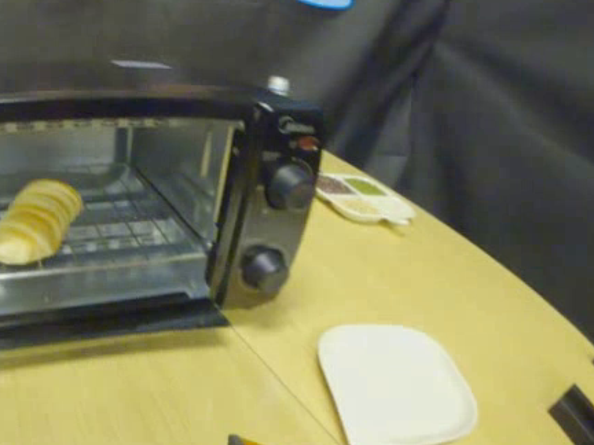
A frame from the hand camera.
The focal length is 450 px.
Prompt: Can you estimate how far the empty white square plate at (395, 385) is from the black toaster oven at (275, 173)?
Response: 214 mm

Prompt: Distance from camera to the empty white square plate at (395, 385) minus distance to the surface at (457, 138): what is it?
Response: -714 mm

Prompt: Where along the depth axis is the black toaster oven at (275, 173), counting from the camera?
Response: 305 mm

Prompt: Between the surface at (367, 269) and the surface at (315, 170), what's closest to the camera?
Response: The surface at (315, 170)

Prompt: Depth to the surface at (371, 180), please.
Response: 810 mm

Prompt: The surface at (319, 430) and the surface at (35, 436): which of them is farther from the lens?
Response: The surface at (319, 430)

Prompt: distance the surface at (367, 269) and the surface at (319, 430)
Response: 260 mm

